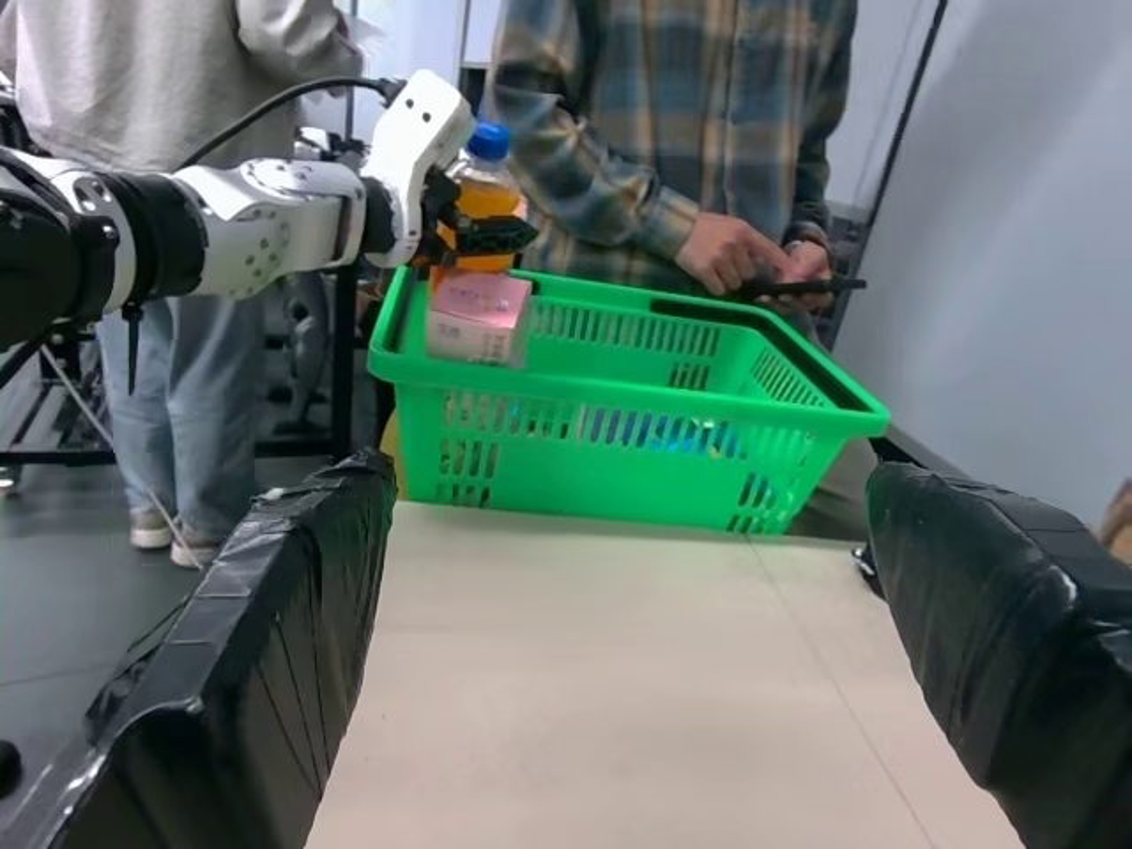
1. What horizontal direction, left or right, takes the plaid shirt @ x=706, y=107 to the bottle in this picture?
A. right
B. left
B. left
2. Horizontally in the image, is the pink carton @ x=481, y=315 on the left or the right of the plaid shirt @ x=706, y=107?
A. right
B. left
B. left
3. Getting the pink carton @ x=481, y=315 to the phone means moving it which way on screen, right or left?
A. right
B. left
A. right
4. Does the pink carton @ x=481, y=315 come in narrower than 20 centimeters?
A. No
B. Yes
B. Yes
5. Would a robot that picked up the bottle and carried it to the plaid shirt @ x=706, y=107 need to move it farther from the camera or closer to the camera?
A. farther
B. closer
A. farther
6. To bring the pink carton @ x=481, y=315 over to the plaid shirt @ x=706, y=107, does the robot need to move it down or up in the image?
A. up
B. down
A. up
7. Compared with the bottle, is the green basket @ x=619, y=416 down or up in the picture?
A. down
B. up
A. down
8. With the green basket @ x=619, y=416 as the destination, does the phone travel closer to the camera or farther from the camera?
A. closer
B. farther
A. closer
